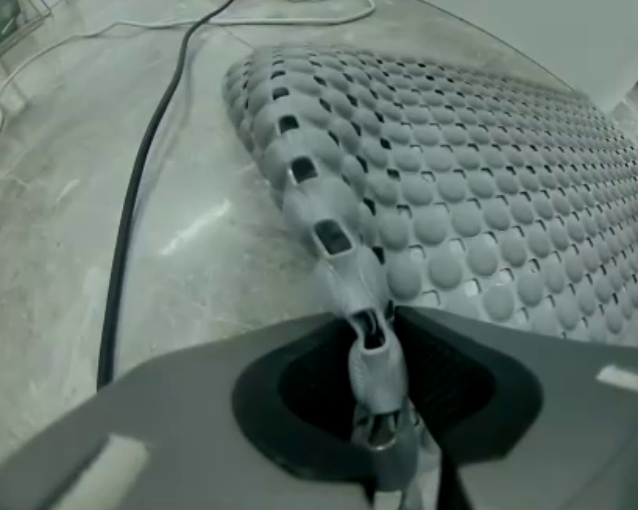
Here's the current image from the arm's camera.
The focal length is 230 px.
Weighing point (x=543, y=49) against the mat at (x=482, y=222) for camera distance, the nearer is the mat at (x=482, y=222).
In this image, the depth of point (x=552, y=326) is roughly four inches.
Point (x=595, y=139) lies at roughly seven inches from the camera.
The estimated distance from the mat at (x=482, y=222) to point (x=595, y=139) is thirteen inches.
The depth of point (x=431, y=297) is five inches.
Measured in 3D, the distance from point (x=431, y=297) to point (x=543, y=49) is twenty-three inches.
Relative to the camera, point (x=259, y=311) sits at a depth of five inches.
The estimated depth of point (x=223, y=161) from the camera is six inches.
